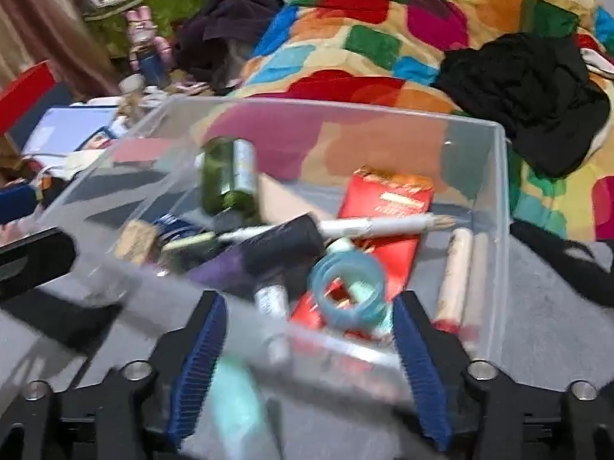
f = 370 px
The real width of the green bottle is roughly 1.6 in.
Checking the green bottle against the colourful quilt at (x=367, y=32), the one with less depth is the green bottle.
